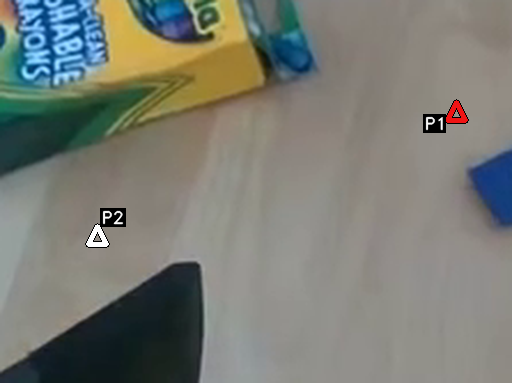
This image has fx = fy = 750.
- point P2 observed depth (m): 0.241
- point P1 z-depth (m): 0.238
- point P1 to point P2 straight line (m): 0.122
